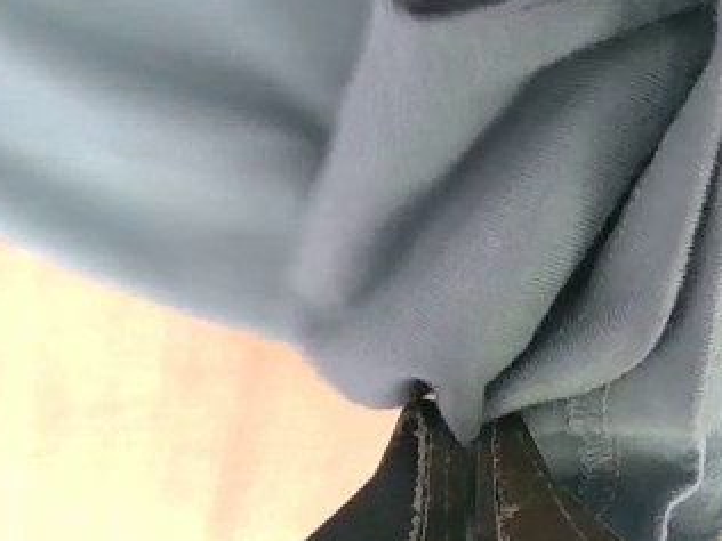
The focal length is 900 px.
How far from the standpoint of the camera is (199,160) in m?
0.188

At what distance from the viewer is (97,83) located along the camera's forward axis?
183 mm

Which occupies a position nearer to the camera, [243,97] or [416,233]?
[416,233]

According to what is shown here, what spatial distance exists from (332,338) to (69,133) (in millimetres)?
73

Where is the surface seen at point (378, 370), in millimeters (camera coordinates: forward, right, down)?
(149, 3, 17)

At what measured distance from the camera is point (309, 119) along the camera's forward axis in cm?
17.9

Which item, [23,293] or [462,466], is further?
[23,293]

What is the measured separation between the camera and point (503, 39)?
122 millimetres

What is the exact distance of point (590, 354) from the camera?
14.0 cm

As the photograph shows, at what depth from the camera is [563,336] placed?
0.464ft

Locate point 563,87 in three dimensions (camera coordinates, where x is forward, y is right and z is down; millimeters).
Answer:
(128, 29, -26)

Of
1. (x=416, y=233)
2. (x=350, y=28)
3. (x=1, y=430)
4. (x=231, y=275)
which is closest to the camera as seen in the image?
(x=416, y=233)

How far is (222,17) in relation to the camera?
174mm

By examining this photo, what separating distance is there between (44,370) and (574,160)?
0.152 m

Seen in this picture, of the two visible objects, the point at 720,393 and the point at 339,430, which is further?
the point at 339,430

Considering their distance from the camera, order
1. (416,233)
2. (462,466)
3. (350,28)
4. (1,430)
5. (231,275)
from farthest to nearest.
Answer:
1. (1,430)
2. (231,275)
3. (350,28)
4. (416,233)
5. (462,466)

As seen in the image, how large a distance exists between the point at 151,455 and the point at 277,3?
12.1cm

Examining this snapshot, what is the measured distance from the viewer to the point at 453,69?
0.125 meters

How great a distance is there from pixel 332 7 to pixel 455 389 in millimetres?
74

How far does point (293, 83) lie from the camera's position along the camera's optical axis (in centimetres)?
17.7

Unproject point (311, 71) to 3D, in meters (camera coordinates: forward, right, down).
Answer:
(0.175, -0.009, -0.038)

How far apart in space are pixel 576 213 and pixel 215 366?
11.0cm
